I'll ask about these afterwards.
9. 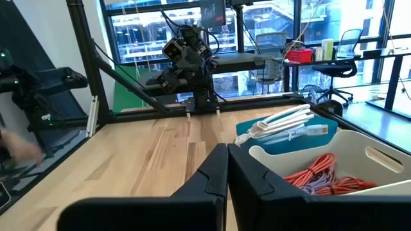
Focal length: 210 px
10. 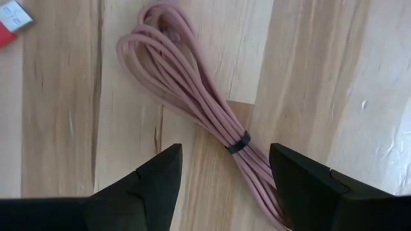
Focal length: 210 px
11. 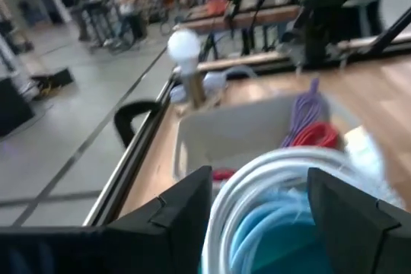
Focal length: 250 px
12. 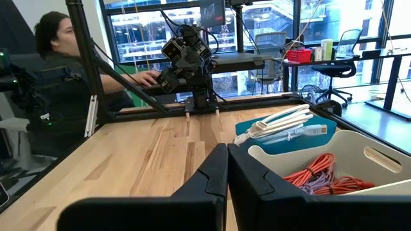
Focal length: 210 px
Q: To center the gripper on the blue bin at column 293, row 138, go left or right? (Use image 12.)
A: right
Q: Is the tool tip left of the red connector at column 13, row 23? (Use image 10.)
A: no
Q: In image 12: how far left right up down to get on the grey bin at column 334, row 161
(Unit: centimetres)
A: right by 20 cm and down by 14 cm
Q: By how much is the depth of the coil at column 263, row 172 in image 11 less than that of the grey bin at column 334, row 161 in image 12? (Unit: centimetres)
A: 18 cm
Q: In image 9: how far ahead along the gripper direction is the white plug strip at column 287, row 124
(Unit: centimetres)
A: 25 cm
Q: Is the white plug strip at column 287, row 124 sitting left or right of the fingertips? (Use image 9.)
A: right
